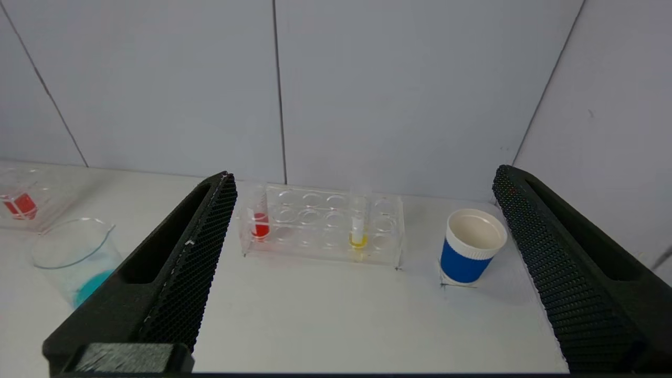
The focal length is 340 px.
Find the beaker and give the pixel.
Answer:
[76,260]

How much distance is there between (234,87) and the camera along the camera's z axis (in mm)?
539

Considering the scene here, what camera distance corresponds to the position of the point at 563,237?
87 millimetres

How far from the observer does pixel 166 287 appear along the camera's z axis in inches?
3.03

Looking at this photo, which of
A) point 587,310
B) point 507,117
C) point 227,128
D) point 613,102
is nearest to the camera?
point 587,310

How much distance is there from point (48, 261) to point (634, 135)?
0.653m

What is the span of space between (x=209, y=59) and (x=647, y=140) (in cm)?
54.4

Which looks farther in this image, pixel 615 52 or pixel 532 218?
pixel 615 52

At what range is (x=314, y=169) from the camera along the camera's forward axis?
0.628 meters

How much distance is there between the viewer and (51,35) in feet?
1.679

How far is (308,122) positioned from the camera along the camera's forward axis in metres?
0.567

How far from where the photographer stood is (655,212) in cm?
30.5

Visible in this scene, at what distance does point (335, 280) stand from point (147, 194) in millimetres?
383

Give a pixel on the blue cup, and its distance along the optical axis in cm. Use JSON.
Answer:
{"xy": [471, 245], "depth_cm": 42.8}

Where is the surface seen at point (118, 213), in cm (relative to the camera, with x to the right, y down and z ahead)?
(-37.2, 3.5, 57.5)

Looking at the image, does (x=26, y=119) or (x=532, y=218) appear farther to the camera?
(x=26, y=119)

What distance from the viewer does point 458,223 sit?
467 millimetres

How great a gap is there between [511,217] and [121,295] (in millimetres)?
113

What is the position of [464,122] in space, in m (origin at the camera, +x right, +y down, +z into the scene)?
(0.200, -0.113, 0.543)
